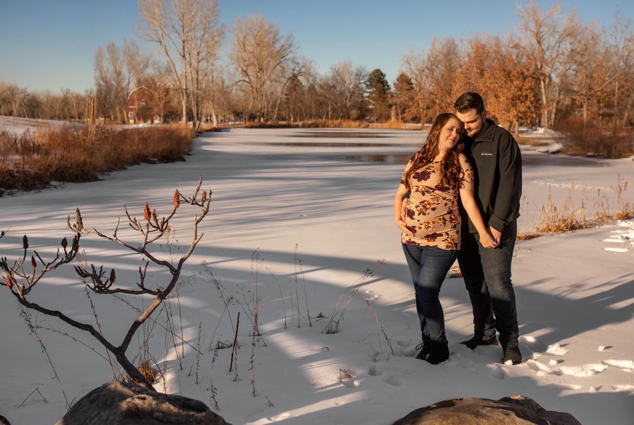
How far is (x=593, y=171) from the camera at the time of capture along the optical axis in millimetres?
14265

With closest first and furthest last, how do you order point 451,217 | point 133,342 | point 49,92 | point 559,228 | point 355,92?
1. point 451,217
2. point 133,342
3. point 559,228
4. point 49,92
5. point 355,92

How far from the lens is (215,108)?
72879 mm

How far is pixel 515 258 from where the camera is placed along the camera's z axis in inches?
199

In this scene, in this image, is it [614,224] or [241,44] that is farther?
[241,44]

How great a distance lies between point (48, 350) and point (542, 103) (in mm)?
37290

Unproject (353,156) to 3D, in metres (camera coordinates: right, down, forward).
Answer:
(1.58, -2.43, 19.38)

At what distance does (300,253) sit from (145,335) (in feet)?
7.77

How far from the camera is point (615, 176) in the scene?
13.0 m

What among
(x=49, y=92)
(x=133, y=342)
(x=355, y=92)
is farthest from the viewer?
(x=355, y=92)

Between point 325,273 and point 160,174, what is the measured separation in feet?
32.5

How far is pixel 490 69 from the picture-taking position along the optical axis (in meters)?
28.8

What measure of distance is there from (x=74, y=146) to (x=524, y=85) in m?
25.1

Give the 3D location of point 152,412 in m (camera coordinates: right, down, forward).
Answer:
(-0.62, 0.76, 1.69)

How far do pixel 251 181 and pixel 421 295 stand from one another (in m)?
8.92

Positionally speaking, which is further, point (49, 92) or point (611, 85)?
point (611, 85)

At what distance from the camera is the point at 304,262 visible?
496cm

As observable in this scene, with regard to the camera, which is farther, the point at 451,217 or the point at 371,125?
the point at 371,125

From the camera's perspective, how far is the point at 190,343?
3.27 metres

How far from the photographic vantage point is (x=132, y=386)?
183 cm

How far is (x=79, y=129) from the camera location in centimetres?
1290

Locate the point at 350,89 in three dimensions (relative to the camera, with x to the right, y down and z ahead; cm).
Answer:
(591, -2171, 7899)

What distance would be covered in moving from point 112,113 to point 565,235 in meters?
17.3
